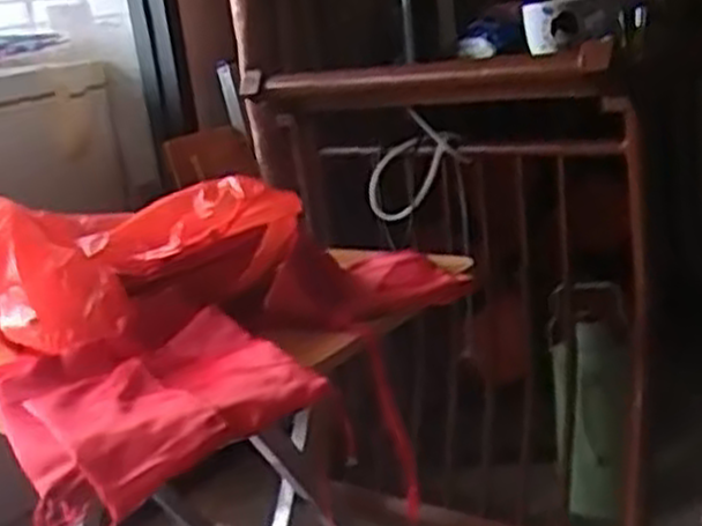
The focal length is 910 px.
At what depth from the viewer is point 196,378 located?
862 millimetres

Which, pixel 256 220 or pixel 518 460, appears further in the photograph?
pixel 518 460

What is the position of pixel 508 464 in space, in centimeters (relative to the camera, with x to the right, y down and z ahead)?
(29.0, 37.0, 167.8)

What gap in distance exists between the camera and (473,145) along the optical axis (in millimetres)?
1428

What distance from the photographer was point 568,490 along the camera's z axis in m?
1.486

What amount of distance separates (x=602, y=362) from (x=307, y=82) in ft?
2.127

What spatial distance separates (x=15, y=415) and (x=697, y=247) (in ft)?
5.171

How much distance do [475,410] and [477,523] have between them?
0.708 feet

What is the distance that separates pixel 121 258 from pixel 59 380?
0.597 ft

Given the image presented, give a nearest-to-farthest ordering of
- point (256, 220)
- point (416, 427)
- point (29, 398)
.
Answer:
point (29, 398) < point (256, 220) < point (416, 427)

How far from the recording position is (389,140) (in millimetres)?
1499

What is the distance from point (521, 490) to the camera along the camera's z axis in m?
1.615

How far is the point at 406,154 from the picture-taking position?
1497 mm

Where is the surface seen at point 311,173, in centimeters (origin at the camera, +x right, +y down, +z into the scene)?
(-7.1, -15.9, 163.2)

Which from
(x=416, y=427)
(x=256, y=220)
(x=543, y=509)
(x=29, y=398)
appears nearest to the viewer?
(x=29, y=398)

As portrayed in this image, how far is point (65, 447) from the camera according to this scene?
0.761 metres

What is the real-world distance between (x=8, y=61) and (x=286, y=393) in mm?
1500

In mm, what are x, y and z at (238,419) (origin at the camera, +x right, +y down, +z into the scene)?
(-95, 131, 767)

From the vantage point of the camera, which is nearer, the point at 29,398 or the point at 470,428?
the point at 29,398

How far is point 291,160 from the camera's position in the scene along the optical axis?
164.3cm

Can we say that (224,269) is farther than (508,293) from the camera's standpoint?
No

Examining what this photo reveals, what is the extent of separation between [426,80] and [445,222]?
0.854 feet

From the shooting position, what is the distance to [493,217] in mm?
1521
